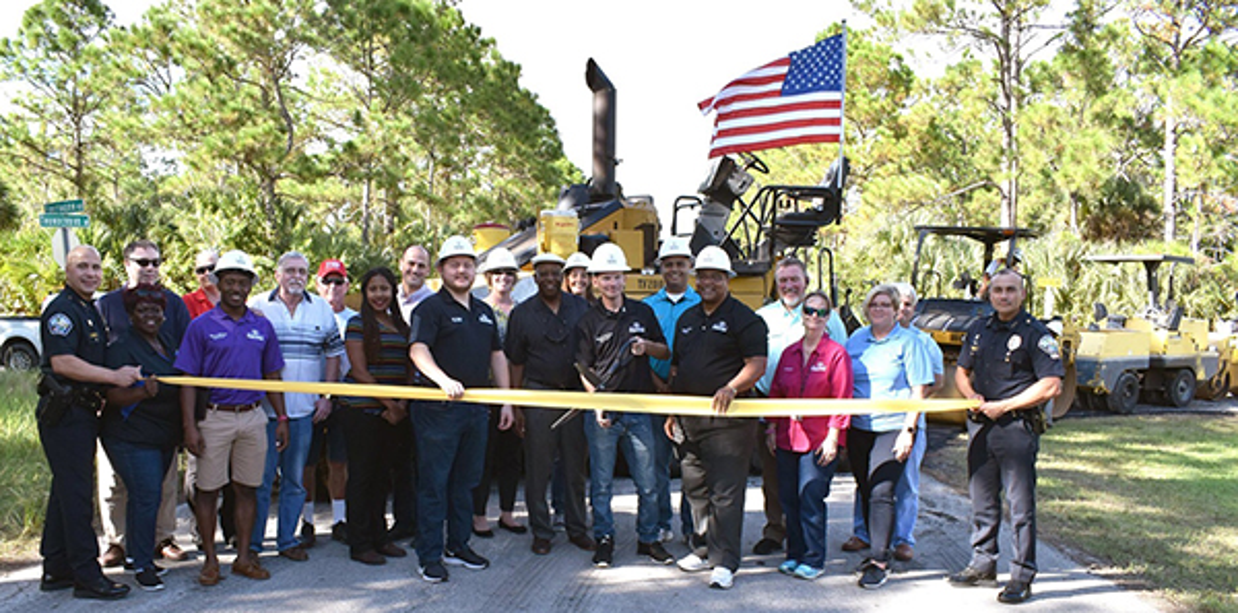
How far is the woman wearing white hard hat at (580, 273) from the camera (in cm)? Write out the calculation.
Edges: (582, 252), (587, 301)
True span ≈ 36.7 cm
Span in pixels = √((587 − 582)² + (301 − 252)²) = 49 px
Focal length ≈ 890 px
Depth = focal length × true span ÷ span in pixels = 890 × 36.7 ÷ 49 = 666.6 cm
